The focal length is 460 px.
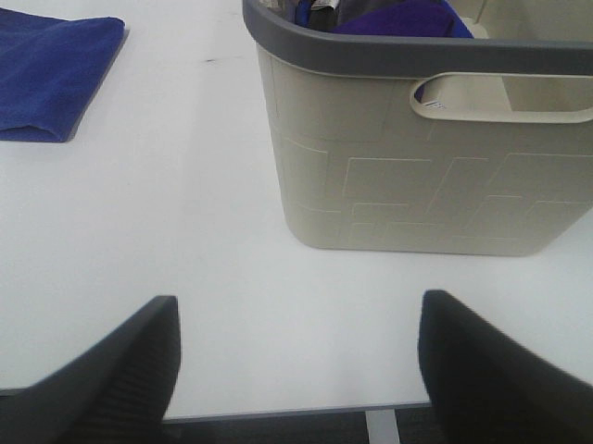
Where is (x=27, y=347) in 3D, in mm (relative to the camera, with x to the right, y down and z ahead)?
(-182, 95, 316)

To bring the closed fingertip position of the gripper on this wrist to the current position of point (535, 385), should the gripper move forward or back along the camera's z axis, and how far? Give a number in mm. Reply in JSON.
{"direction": "back", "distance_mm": 45}

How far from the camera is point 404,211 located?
0.997ft

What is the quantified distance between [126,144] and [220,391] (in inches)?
9.46

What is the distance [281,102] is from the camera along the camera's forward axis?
0.232 m

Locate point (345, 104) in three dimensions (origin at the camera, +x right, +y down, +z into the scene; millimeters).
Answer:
(23, -48, 217)

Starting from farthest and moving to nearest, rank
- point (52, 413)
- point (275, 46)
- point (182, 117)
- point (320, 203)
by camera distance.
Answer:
point (182, 117) > point (320, 203) > point (275, 46) > point (52, 413)

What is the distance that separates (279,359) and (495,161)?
188 mm

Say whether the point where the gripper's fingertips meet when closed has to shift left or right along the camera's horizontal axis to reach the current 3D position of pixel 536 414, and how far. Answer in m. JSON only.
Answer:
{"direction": "right", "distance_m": 0.035}

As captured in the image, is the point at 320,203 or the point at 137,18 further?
the point at 137,18

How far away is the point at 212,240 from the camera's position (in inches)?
14.61

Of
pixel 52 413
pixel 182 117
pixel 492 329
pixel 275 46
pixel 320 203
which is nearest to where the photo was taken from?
pixel 52 413

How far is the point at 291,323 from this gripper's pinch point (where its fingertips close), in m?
0.220

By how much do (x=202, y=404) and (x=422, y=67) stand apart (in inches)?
9.50

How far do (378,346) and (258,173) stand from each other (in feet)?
0.591

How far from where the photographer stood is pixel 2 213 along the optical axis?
1.239 feet

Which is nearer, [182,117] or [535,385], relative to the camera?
[535,385]

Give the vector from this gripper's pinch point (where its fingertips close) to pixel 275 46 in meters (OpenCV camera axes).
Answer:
(-0.009, -0.100, 0.080)

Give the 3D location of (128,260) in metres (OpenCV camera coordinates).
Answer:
(-0.129, 0.042, 0.358)

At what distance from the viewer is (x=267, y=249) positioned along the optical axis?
0.369 m

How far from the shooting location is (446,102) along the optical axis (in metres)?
0.479

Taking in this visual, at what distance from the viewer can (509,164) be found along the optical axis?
25.3cm

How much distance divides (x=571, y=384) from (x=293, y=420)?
0.256 metres

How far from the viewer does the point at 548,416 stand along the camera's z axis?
66mm

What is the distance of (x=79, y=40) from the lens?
49.0 centimetres

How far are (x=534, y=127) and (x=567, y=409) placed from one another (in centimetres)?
18.8

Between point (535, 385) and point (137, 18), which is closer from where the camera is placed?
point (535, 385)
